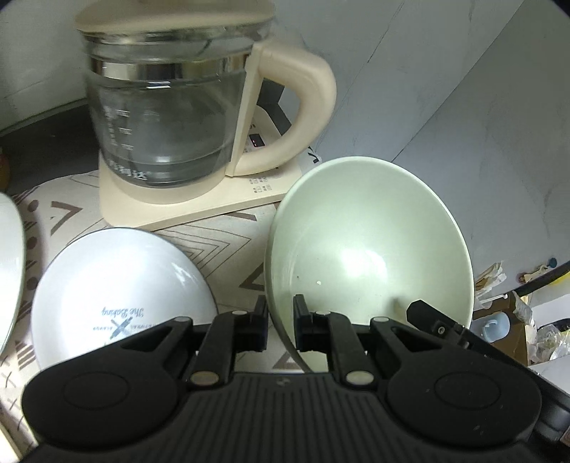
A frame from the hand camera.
The spot at pixel <93, 137> — depth in inches?
=> The spot at pixel <93, 137> lies at roughly 10.0 in from the camera.
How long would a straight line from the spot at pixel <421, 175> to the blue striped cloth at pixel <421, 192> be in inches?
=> I'd need a view that shows the blue striped cloth, and this one doesn't.
Give me the direct distance from the pale green bowl at pixel <371, 246> to the spot at pixel <421, 84>. [inches]
=> The segment joining the pale green bowl at pixel <371, 246> and the spot at pixel <421, 84> has a length of 21.8 in.
Locate a white plate and estimate the distance from the camera (inches).
=> <118, 285>, 7.9 in
What's the depth of the spot at pixel <254, 273> in this frame in inches?
=> The spot at pixel <254, 273> lies at roughly 10.0 in from the camera.
